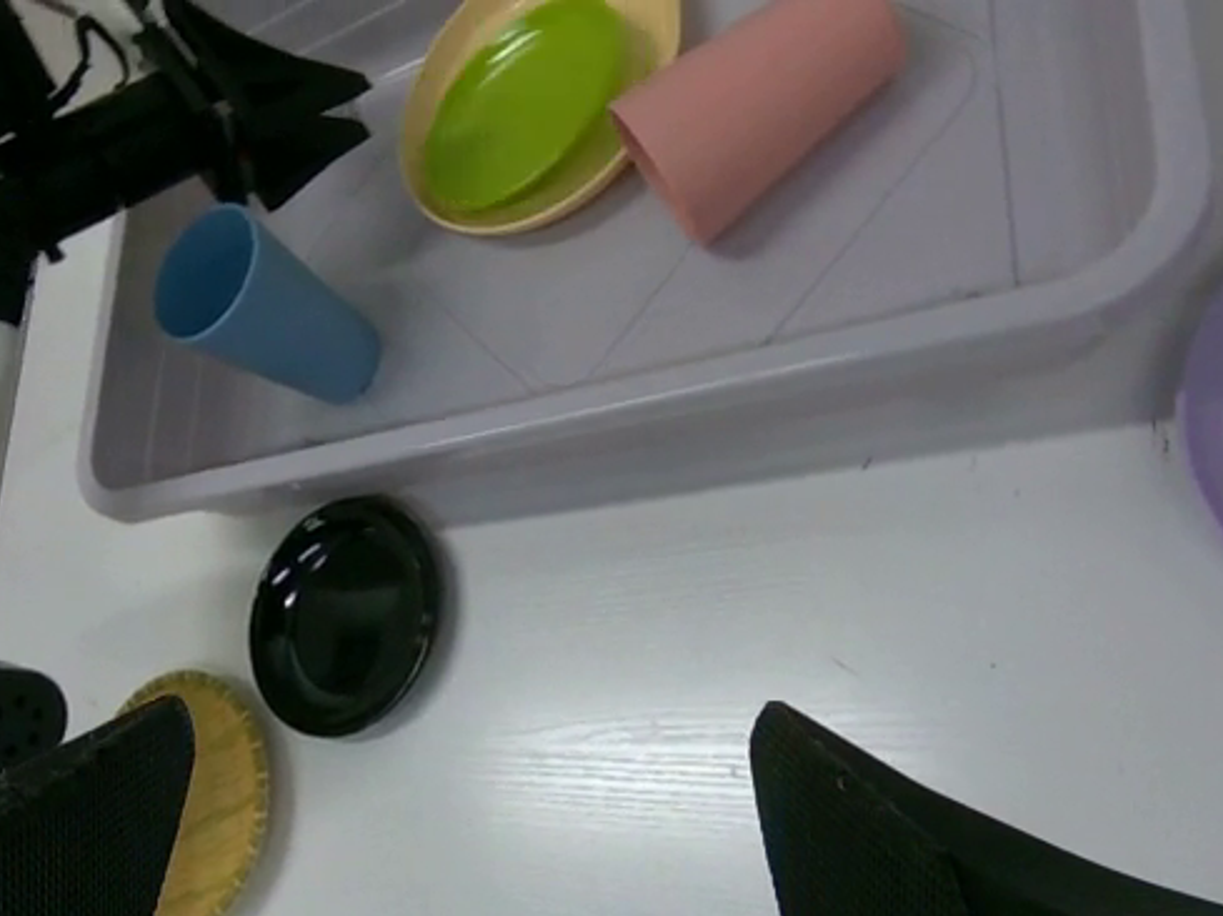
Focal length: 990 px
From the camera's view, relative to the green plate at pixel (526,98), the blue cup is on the left.
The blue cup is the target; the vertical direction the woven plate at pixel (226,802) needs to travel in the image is up.
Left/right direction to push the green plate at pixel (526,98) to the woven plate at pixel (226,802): left.
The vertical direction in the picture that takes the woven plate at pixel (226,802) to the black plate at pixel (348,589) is up.
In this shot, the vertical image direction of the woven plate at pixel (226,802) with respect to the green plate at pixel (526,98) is down.
